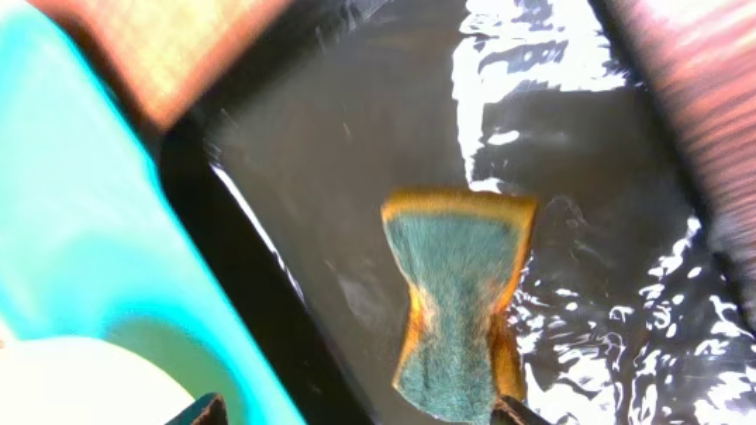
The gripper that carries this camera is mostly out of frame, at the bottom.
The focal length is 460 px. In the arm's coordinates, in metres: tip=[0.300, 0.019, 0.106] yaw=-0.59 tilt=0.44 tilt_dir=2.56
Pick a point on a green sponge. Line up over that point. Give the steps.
Green sponge: at (455, 231)
Where the gripper would land: (460, 257)
Offset right in the image ≈ -0.003 m
Offset up in the image ≈ 0.010 m
Image right, in the arm's axes = (cos(yaw), sin(yaw)) = (cos(-0.59), sin(-0.59)) = (0.831, -0.556)
Image up, in the arm's axes = (-sin(yaw), cos(yaw)) = (0.556, 0.831)
Move = offset right × image right + offset up × image up = -0.003 × (0.831, -0.556) + 0.010 × (0.556, 0.831) = (0.003, 0.010) m
Goal = tip + move = (0.300, 0.019) + (0.003, 0.010) = (0.303, 0.029) m
Distance to move = √(0.003² + 0.010²) = 0.010 m
Lined up to begin with (within 0.02 m)? 0.010 < 0.02, so yes
